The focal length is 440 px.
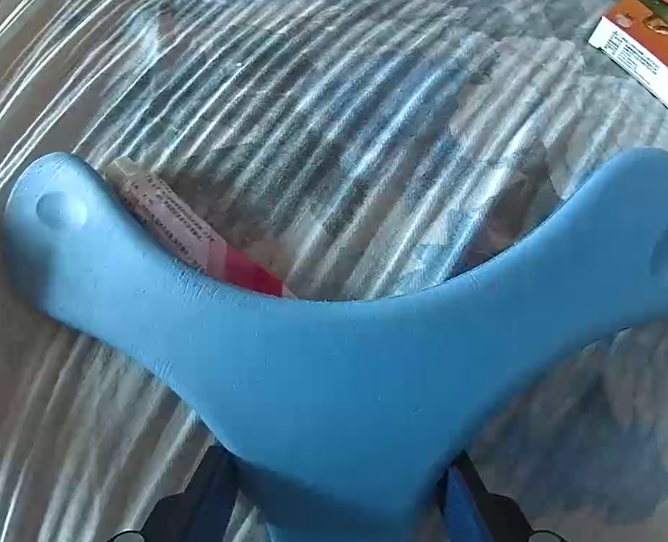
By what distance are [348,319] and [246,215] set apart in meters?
0.058

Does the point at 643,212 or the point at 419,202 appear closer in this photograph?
the point at 643,212

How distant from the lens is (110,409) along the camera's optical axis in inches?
4.75

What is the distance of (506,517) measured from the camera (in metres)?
0.075

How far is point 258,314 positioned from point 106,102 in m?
0.129

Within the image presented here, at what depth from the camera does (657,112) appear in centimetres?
16.4

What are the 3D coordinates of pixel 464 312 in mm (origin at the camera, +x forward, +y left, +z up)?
(104, -32, -10)

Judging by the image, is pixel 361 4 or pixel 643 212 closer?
pixel 643 212

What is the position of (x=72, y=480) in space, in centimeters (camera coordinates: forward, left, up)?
(11.2, 8.6, -6.5)

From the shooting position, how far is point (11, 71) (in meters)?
0.178

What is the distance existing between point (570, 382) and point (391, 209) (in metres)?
0.081

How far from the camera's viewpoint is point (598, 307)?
10.3 centimetres

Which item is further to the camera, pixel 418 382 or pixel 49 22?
pixel 49 22

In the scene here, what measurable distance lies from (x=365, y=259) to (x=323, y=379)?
0.046 m

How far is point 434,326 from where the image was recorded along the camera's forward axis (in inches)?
4.11

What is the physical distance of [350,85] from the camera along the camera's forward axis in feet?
0.532

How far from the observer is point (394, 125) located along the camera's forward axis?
0.155 metres

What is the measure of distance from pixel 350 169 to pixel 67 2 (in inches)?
8.69

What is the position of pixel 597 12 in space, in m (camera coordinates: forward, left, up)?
(0.188, -0.147, 0.156)

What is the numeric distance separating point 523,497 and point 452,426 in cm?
4.3

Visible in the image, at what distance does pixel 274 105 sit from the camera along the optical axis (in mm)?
159
